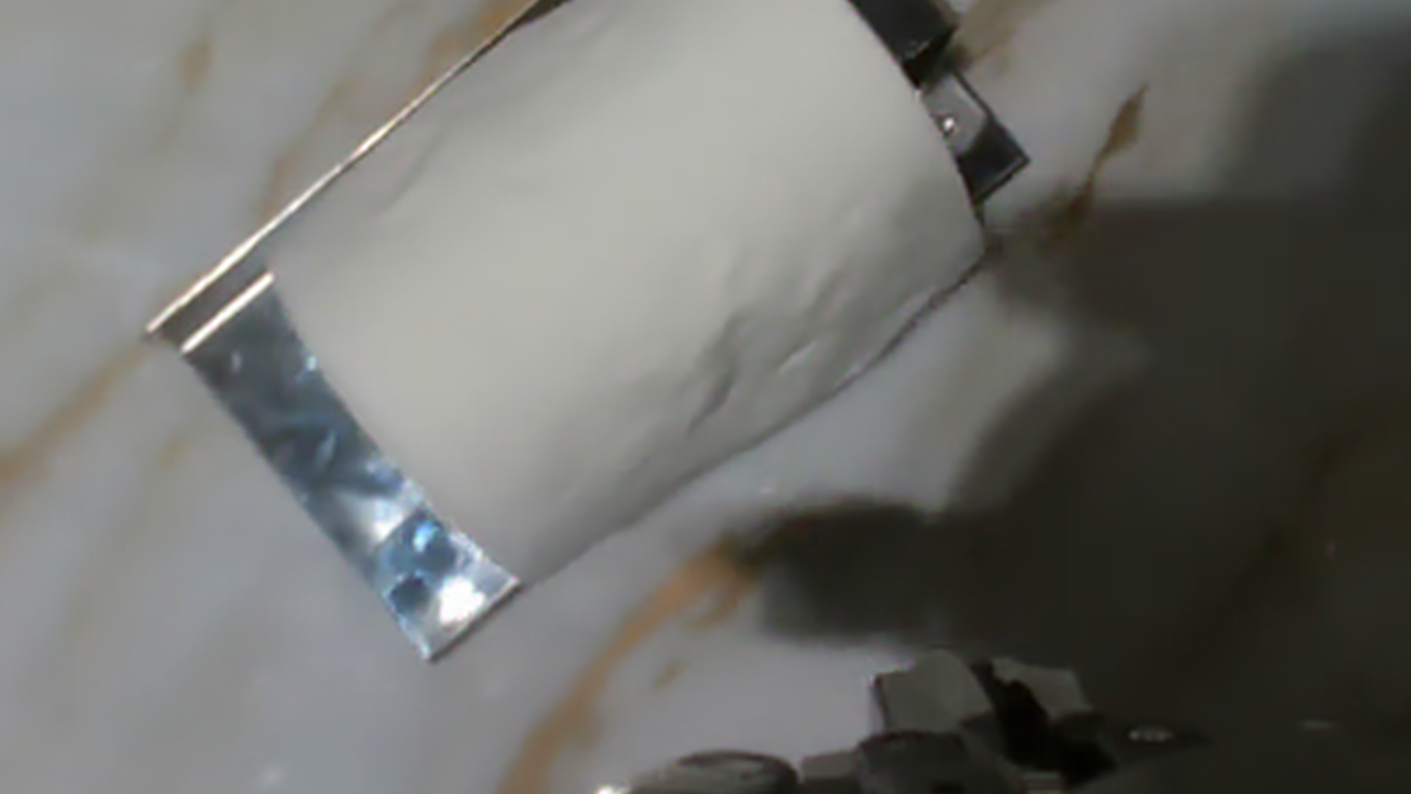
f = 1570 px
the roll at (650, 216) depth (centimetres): 25.9
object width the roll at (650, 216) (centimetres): 10.6
